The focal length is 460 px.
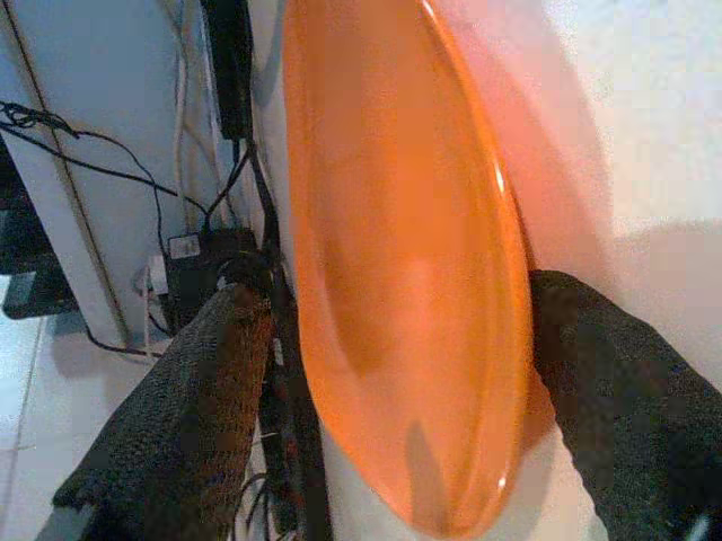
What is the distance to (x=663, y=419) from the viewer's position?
6.1 centimetres

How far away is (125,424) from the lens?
0.207ft

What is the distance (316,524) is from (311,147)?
0.336 meters

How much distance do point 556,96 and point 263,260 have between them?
366 mm

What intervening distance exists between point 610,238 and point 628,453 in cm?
4.0

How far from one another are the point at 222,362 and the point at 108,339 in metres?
0.680

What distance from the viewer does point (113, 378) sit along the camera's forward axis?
0.644 meters

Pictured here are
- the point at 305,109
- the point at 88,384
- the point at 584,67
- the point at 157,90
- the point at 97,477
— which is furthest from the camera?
the point at 88,384

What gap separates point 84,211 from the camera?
521mm

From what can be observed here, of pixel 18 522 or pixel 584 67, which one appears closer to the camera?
pixel 584 67

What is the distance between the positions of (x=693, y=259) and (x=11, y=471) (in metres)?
0.721

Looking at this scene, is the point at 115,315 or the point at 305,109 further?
the point at 115,315

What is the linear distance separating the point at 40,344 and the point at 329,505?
1.724ft

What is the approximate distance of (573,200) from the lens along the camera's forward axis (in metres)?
0.092

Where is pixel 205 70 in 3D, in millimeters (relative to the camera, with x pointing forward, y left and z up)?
(457, 161, 209)

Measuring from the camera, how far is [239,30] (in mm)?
402

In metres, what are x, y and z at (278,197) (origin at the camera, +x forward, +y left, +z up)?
(0.401, 0.077, 0.069)

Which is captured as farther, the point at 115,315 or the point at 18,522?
the point at 115,315

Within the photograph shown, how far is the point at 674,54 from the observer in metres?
0.070

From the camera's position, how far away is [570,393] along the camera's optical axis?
0.082 m

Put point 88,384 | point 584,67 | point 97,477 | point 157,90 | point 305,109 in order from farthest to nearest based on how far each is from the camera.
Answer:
point 88,384
point 157,90
point 305,109
point 584,67
point 97,477

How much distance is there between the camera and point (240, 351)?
84 mm

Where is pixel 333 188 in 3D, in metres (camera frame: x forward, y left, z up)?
(0.235, 0.016, 0.045)
